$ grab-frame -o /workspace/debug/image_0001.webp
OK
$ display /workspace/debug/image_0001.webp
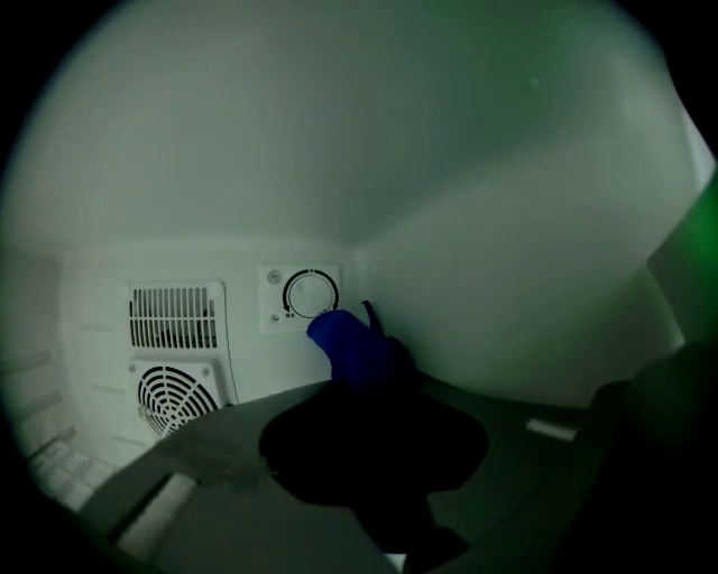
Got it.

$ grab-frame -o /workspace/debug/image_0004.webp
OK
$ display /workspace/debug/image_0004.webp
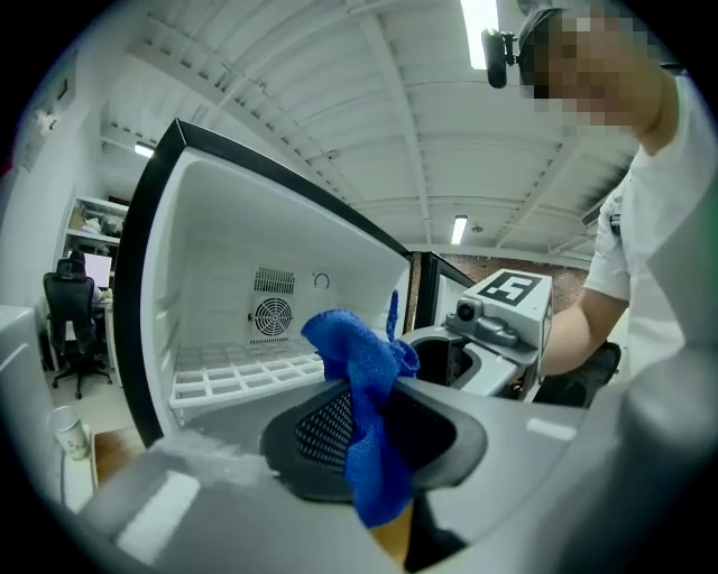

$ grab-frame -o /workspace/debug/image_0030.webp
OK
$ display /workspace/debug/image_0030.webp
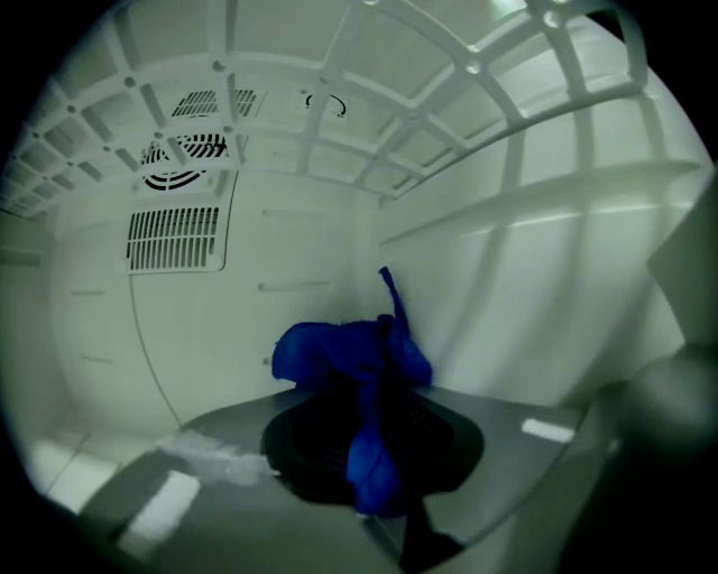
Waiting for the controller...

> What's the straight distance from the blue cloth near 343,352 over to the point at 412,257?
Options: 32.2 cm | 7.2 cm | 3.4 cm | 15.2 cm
7.2 cm
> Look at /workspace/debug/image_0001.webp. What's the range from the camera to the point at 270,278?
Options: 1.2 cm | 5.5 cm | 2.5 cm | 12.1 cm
12.1 cm
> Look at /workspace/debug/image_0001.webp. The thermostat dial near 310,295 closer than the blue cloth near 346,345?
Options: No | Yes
No
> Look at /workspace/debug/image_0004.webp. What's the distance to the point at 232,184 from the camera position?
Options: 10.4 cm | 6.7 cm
10.4 cm
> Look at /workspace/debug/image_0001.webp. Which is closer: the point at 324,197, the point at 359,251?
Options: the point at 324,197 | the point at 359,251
the point at 324,197
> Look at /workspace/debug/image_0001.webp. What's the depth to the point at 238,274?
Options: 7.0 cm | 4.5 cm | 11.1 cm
11.1 cm
